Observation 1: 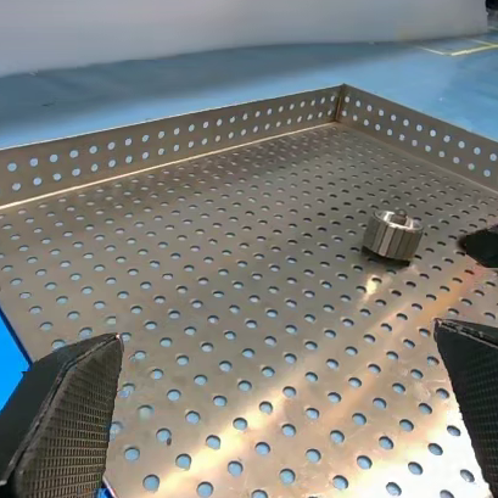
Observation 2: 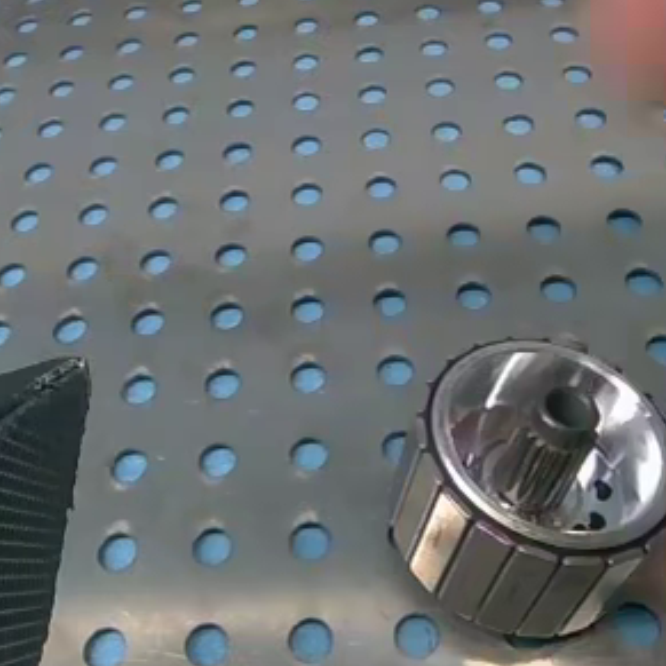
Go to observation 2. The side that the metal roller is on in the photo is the right.
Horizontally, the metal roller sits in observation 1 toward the right.
